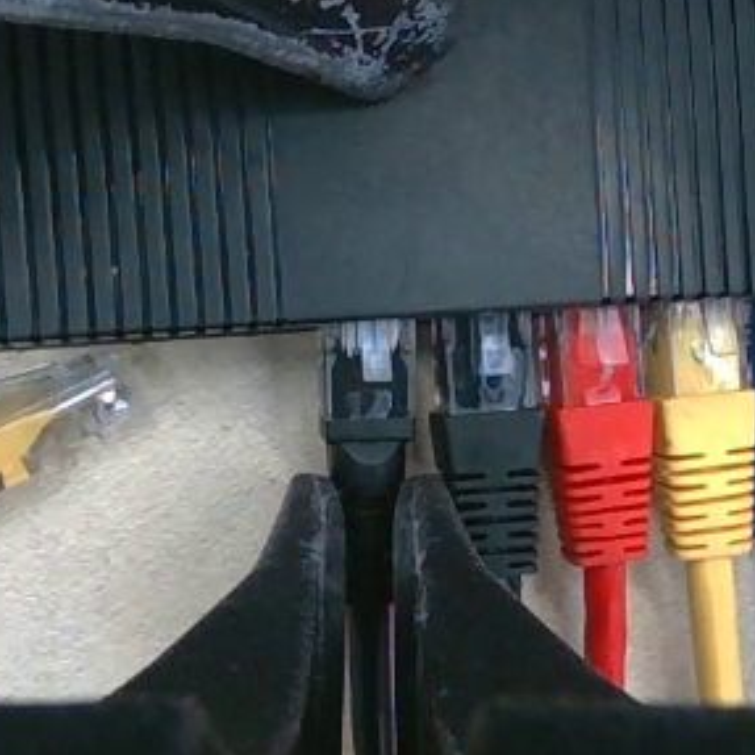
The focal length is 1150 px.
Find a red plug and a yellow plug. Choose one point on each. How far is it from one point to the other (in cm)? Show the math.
Red plug: at (598, 411), depth: about 14.4 cm
Yellow plug: at (708, 406), depth: about 14.7 cm
Offset across the image: about 1.5 cm
Depth offset = 14.7 - 14.4 = 0.3 cm
Distance = sqrt(offset across the image^2 + depth offset^2) = sqrt(1.5^2 + 0.3^2) = 1.5 cm
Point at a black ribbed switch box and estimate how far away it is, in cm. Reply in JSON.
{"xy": [677, 135], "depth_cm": 13.7}
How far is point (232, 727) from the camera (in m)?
0.071
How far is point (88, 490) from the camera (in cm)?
15.2
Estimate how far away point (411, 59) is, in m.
0.120
